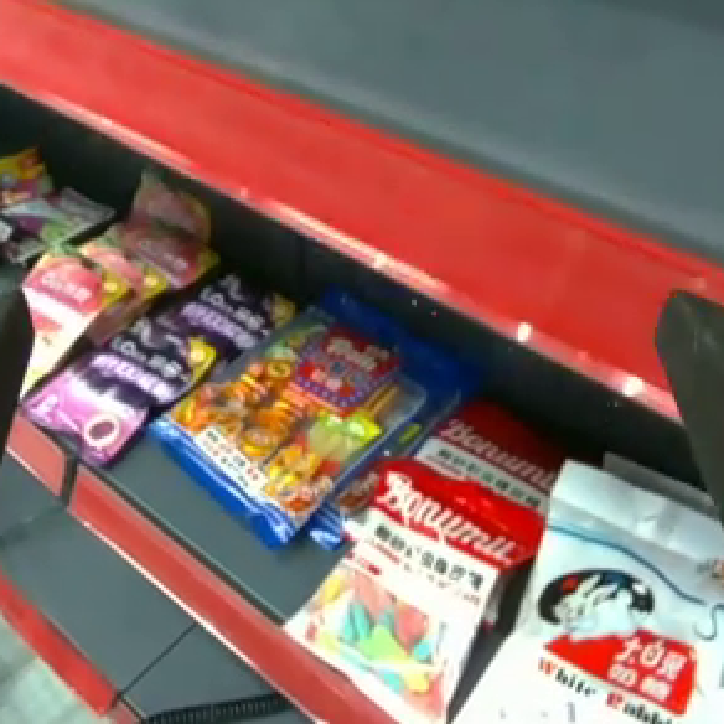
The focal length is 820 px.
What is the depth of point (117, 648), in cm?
97.1
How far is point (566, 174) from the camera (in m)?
0.23
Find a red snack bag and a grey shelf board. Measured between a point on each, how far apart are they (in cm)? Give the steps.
Red snack bag: at (392, 611), depth ≈ 54.5 cm
Grey shelf board: at (603, 45), depth ≈ 29.5 cm
Gap across the image ≈ 28.6 cm
Depth gap = 54.5 − 29.5 = 25.0 cm
Distance = √(gap across the image² + depth gap²) = √(28.6² + 25.0²) = 38.0 cm
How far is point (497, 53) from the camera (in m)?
0.29
